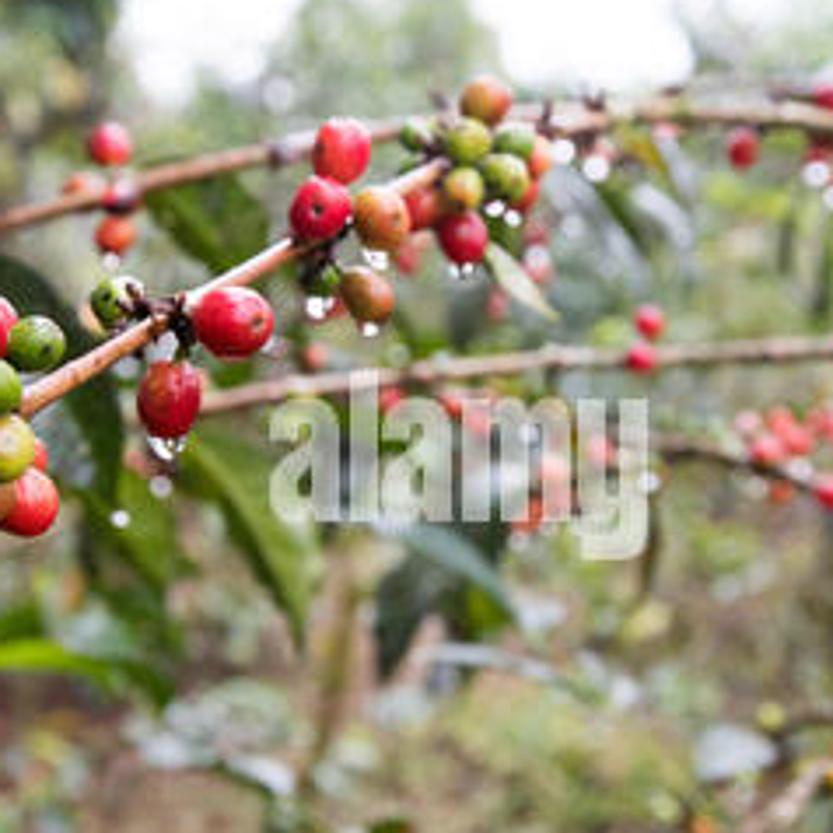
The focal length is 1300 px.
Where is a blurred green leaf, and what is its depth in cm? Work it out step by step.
Location: (253, 519)
Edge pixels: (201, 428), (309, 614)
Span in the image = sqrt((309 - 201)^2 + (614 - 428)^2) = 215 px
Actual span: about 5.2 cm
Distance from the camera = focal length * actual span / span in the image = 1300 * 5.2 / 215 = 31.4 cm
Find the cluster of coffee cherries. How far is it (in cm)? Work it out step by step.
Location: (435, 208)
Edge pixels: (302, 267), (533, 127)
Span in the image = sqrt((533 - 302)^2 + (267 - 127)^2) = 270 px
Actual span: about 4.8 cm
Distance from the camera = focal length * actual span / span in the image = 1300 * 4.8 / 270 = 23.1 cm
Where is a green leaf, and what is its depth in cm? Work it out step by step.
Location: (78, 341)
Edge pixels: (1, 253), (113, 488)
Span in the image = sqrt((113 - 1)^2 + (488 - 253)^2) = 260 px
Actual span: about 5.0 cm
Distance from the camera = focal length * actual span / span in the image = 1300 * 5.0 / 260 = 25.0 cm
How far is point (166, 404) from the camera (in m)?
0.18
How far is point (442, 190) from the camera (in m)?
0.23
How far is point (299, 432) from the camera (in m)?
0.39
